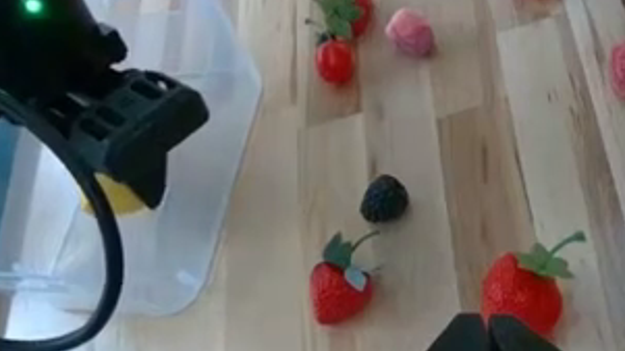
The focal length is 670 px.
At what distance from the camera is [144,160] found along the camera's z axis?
32.3 centimetres

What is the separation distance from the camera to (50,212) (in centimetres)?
47.8

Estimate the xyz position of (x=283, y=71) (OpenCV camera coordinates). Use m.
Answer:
(-0.016, -0.066, 0.449)

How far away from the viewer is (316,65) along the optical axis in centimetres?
43.8

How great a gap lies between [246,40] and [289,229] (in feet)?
0.51

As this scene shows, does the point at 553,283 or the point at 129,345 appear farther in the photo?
the point at 129,345

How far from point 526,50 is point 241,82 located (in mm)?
187

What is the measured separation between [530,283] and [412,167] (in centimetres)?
10.9

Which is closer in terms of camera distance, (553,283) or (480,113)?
(553,283)

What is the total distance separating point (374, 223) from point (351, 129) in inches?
2.60

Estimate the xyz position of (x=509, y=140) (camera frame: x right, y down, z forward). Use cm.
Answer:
(10.5, -1.9, 35.0)

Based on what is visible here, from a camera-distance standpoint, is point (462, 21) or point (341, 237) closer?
point (341, 237)

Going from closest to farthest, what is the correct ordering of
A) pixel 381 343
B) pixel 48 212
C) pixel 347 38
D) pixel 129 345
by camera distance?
pixel 381 343, pixel 129 345, pixel 347 38, pixel 48 212

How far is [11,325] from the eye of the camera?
0.44 meters

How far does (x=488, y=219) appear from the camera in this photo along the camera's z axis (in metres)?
0.33

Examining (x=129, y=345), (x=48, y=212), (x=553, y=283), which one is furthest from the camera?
(x=48, y=212)

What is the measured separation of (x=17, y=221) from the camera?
48.7 centimetres

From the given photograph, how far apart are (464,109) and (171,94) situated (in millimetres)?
155

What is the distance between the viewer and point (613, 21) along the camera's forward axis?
14.03 inches

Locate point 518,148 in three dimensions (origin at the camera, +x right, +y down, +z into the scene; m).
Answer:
(0.108, -0.015, 0.344)

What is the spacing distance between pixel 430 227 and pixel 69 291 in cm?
22.9

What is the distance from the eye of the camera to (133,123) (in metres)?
0.32

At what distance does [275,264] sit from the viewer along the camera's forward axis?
14.85 inches
